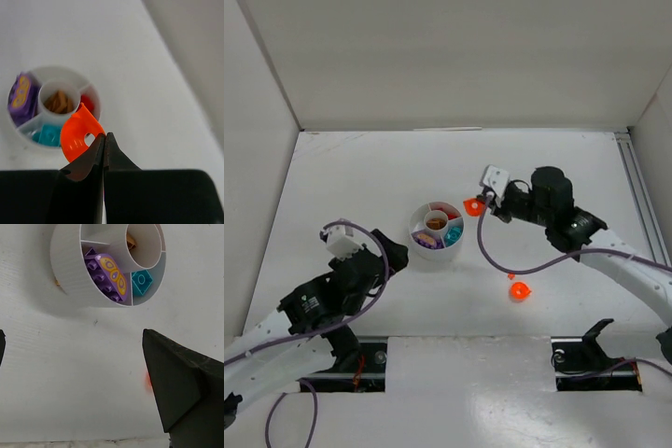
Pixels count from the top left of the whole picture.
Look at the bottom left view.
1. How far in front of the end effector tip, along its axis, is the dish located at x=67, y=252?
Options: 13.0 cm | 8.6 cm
13.0 cm
